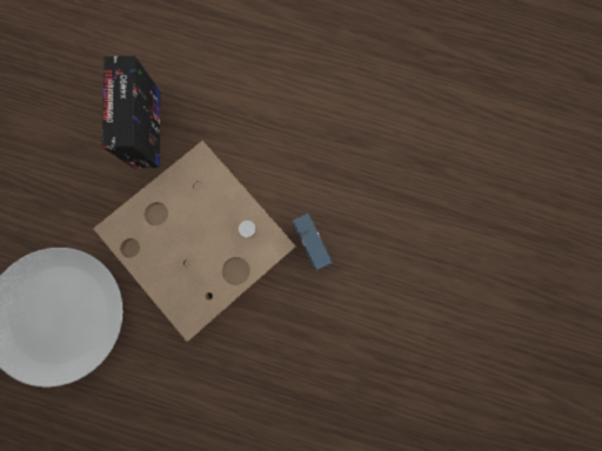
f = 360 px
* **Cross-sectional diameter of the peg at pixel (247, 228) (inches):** 0.8
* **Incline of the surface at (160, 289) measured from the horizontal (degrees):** 0
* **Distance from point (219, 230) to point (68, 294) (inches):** 8.0
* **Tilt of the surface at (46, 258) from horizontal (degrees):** 24
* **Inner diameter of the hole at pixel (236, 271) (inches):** 1.4
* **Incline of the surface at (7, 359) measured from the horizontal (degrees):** 26
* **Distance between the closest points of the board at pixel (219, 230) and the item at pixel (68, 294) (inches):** 0.7
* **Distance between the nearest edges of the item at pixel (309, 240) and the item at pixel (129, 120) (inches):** 7.5
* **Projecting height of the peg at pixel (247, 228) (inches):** 0.6
